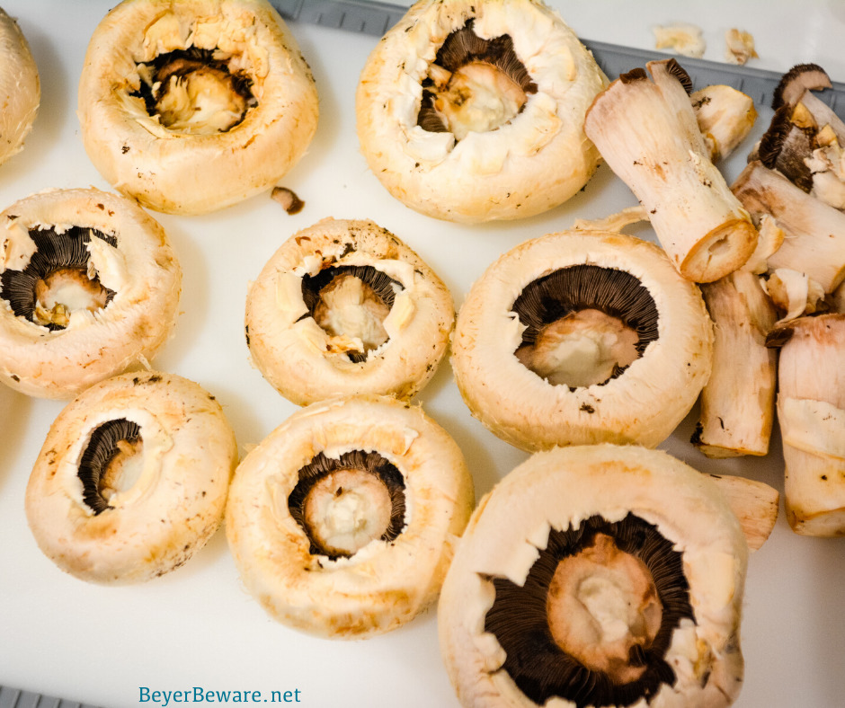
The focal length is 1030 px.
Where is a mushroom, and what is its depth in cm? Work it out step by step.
Pixel: (582, 342)
Edges: (453, 351), (710, 333)
Size in pixels = sqrt((710 - 453)^2 + (351 - 333)^2) = 258 px
Actual size: about 5.4 cm
Depth = focal length * actual size / size in pixels = 1030 * 5.4 / 258 = 21.6 cm
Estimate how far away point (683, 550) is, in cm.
18.9
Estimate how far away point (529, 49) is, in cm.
23.9
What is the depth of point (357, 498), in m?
0.217
